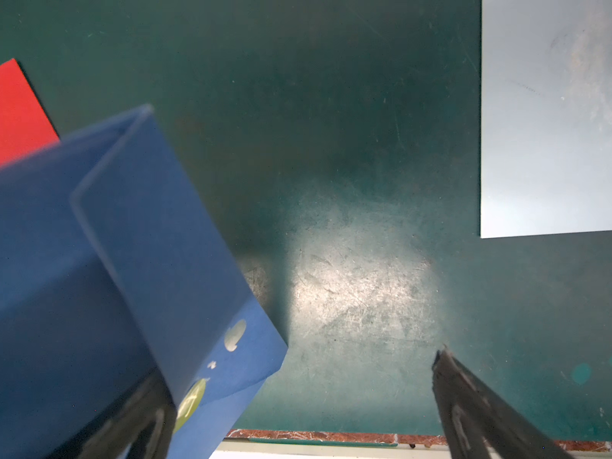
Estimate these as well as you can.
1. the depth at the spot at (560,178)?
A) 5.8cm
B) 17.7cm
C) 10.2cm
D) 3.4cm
B) 17.7cm
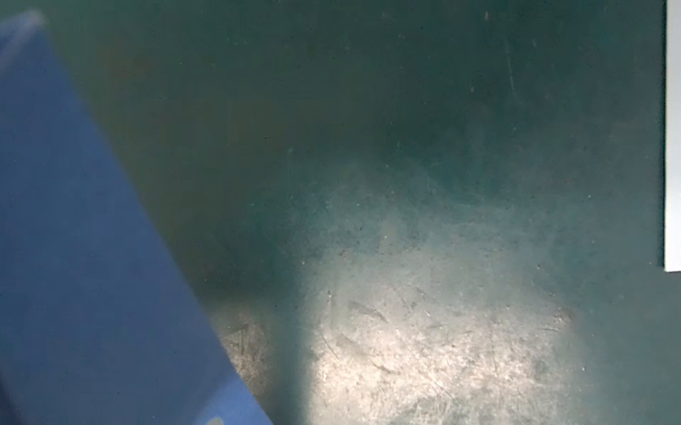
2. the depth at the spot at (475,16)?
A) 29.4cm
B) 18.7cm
B) 18.7cm
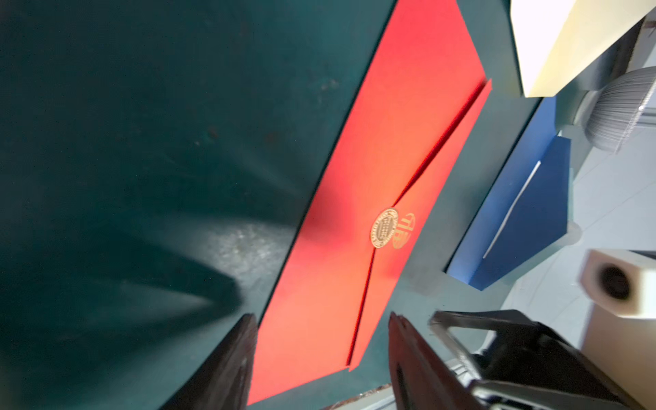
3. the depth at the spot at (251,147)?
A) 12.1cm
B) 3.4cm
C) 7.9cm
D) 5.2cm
C) 7.9cm
